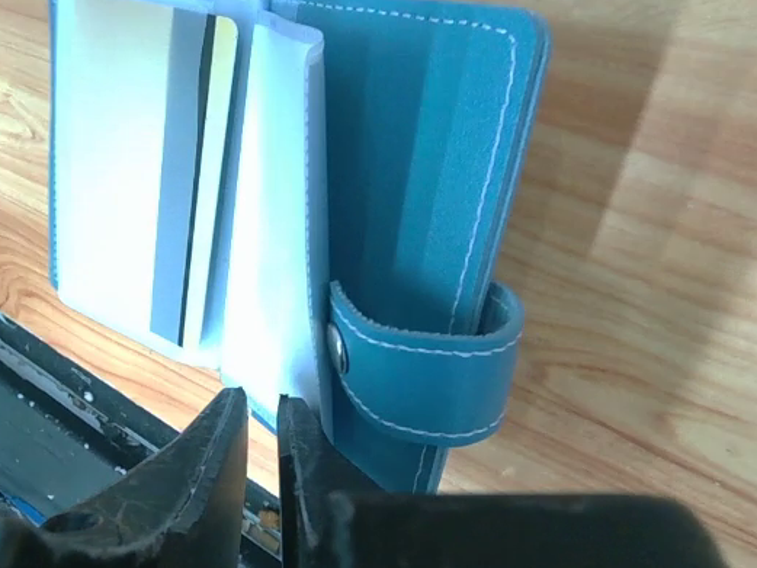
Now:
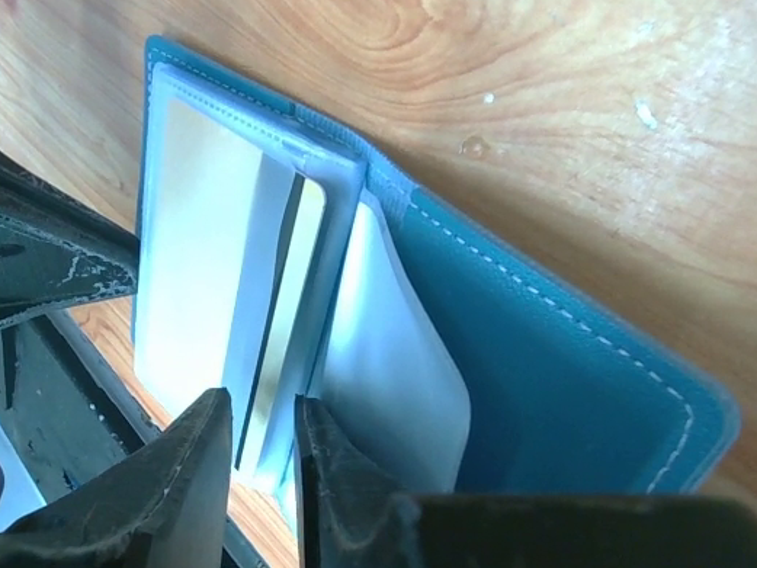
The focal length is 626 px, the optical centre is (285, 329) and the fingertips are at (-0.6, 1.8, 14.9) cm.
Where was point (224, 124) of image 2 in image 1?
out of view
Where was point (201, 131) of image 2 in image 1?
[109, 9]
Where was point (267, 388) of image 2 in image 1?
[200, 262]
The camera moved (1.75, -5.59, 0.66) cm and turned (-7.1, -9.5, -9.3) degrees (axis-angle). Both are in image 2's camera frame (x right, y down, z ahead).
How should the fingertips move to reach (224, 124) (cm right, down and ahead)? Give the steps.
Match in image 1: out of view, so can't triangulate
Depth by eye ≈ 13.4 cm
Right of the camera = (x − centre x) × depth / focal length = (224 − 285) × 13.4 / 626 = -1.3 cm
Down from the camera = (y − centre y) × depth / focal length = (124 − 329) × 13.4 / 626 = -4.4 cm
Offset = (right, down, depth) − fingertips = (-1.3, -4.4, 13.4) − (-0.6, 1.8, 14.9) = (-0.7, -6.2, -1.5) cm
Would the fingertips close on that exact spot? no
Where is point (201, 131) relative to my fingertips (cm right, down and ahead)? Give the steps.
Match in image 1: (109, 9)
Lens distortion: small
Without the rotation = (109, 9) rotated by (7.1, 9.5, 9.3) degrees = (270, -103)
Disparity in y = -103 − 131 = -234 px
Pixels from centre = -103 − 329 = -432 px
Depth = (focal length × move down − pixels from centre × move ahead) / disparity = (626 × (-5.59) − (-432) × 0.66) / (-234) = (-3499.34 − (-285.12)) / (-234) = -3214.22 / (-234) = 13.7 cm
Right of the camera = (x − centre x) × depth / focal length = (201 − 285) × 13.7 / 626 = -1.8 cm
Down from the camera = (y − centre y) × depth / focal length = (131 − 329) × 13.7 / 626 = -4.3 cm
Offset = (right, down, depth) − fingertips = (-1.8, -4.3, 13.7) − (-0.6, 1.8, 14.9) = (-1.2, -6.1, -1.2) cm
Would the fingertips close on that exact spot? no
